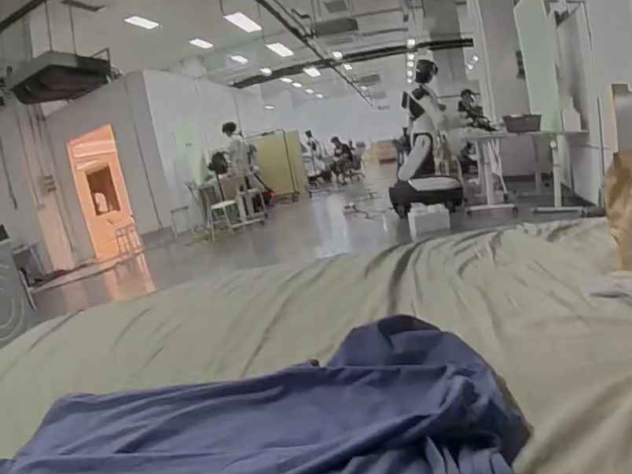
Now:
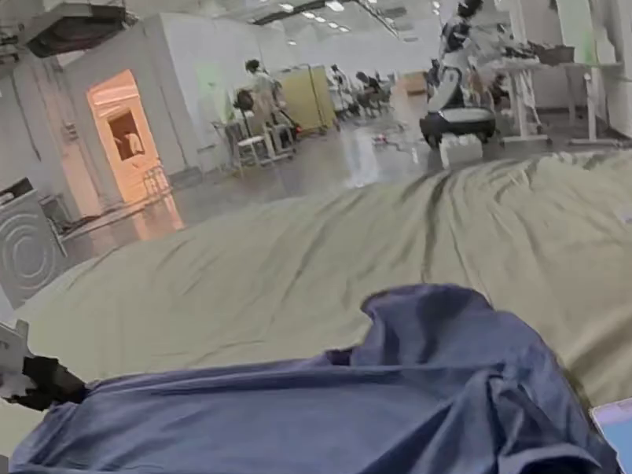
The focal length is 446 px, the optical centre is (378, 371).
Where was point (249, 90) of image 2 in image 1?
[224, 152]
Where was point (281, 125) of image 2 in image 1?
[254, 189]
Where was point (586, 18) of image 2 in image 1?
[552, 85]
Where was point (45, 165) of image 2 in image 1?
[21, 214]
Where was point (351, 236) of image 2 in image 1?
[313, 311]
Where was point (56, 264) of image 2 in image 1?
[26, 318]
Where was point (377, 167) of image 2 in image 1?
[347, 235]
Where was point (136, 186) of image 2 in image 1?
[109, 243]
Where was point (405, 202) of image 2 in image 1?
[369, 275]
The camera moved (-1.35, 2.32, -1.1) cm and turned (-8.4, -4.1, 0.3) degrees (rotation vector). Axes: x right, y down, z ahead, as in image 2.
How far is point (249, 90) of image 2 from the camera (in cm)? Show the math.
Match in image 1: (224, 152)
Lens distortion: too large to triangulate
Estimated depth ≈ 535.5 cm
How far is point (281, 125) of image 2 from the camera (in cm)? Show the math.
Match in image 1: (254, 189)
Lens distortion: too large to triangulate
Estimated depth ≈ 584.8 cm
